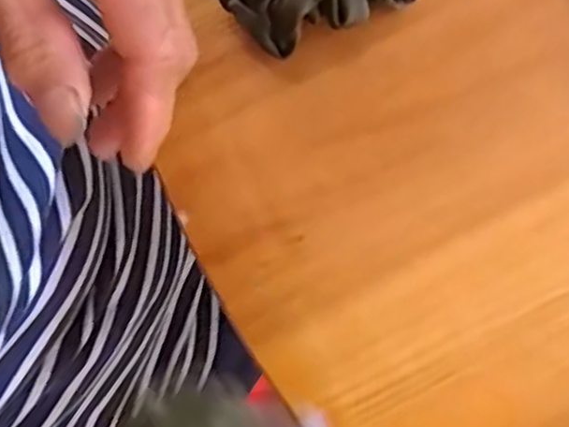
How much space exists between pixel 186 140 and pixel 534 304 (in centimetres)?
15.0

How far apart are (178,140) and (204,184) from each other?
0.022 metres

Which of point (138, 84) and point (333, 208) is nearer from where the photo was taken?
point (138, 84)

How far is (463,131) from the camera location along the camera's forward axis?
0.287 metres

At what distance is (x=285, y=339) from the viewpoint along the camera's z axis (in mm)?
280

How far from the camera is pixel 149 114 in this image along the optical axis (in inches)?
8.49

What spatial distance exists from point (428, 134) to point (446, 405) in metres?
0.103

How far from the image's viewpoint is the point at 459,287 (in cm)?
28.0

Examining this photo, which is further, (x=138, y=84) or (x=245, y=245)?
(x=245, y=245)

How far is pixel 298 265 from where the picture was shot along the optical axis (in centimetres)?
28.6

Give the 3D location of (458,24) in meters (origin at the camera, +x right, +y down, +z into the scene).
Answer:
(0.072, -0.078, 0.294)

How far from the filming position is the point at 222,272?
0.940ft

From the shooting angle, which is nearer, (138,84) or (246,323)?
(138,84)

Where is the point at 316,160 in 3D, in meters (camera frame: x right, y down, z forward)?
(0.013, -0.021, 0.292)

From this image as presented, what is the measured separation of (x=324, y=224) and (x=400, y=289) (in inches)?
1.51

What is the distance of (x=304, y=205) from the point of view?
290 mm

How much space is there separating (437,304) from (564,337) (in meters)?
0.047

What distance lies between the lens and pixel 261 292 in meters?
0.284

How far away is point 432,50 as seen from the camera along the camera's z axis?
293 millimetres

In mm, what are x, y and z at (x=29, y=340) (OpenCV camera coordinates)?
(-116, 57, 339)

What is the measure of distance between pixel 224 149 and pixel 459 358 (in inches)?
4.79
